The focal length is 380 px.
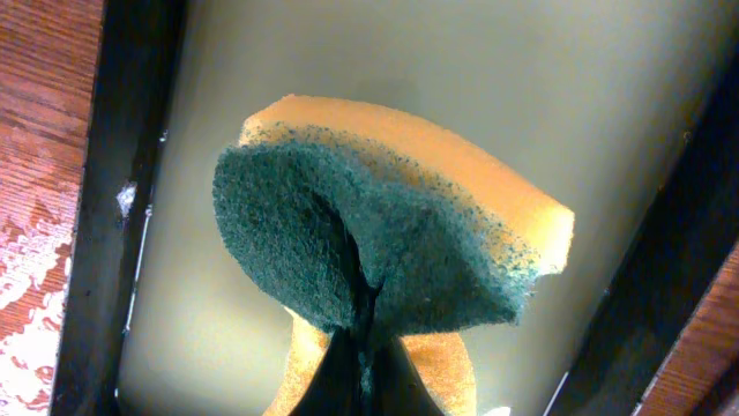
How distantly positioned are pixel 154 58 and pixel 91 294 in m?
0.085

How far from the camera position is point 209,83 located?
0.447 feet

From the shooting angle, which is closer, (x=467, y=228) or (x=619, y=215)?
(x=467, y=228)

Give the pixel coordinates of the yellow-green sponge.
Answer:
(393,231)

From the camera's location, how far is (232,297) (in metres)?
0.155

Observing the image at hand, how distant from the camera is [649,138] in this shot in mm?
135

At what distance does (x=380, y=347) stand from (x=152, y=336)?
5.07 inches

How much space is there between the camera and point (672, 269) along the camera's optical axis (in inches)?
4.80

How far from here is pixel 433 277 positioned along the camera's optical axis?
0.083 metres

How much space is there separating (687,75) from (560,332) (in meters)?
0.104

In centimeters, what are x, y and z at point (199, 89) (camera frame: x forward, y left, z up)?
(13.7, 6.3, 4.4)

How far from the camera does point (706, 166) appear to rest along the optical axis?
12.1 centimetres

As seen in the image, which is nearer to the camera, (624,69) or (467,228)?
(467,228)

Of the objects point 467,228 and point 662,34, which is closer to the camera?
point 467,228

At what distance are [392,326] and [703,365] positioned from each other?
0.547ft

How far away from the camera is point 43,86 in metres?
0.144

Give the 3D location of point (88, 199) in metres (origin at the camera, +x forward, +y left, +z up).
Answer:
(0.115, 0.087, 0.003)

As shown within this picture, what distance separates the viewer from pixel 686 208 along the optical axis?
123mm

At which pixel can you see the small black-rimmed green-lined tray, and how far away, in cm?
(345, 58), 13.4 cm
